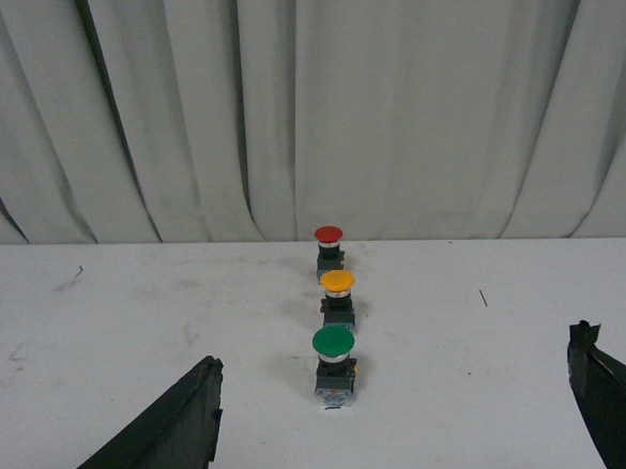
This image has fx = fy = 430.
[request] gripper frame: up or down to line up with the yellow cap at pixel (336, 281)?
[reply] Move the gripper down.
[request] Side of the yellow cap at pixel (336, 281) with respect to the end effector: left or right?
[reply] Confirmed: left.
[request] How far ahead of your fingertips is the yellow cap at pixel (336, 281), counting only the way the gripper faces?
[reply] Around 315 mm to go.
